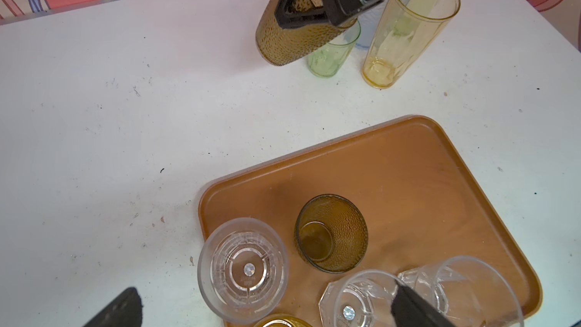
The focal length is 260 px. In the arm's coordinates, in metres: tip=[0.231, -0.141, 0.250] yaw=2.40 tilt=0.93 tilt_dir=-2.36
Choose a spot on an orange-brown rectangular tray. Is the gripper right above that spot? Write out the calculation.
Orange-brown rectangular tray: at (397, 167)
Spot straight below the gripper: (251, 298)
Error right in the picture ~ 0.211 m
Error up in the picture ~ 0.157 m
Picture right, in the arm's axes = (cos(yaw), sin(yaw)) = (cos(2.40), sin(2.40)) = (-0.737, 0.675)
Picture up, in the arm's axes = (-sin(yaw), cos(yaw)) = (-0.675, -0.737)
Move = error right * picture right + error up * picture up = 0.211 * (-0.737, 0.675) + 0.157 * (-0.675, -0.737) = (-0.261, 0.027) m
Target = tip + move = (0.231, -0.141) + (-0.261, 0.027) = (-0.030, -0.114) m
Distance to move = sqrt((-0.261)**2 + 0.027**2) = 0.262 m
Lined up (within 0.02 m)? 0.262 >= 0.02, so no
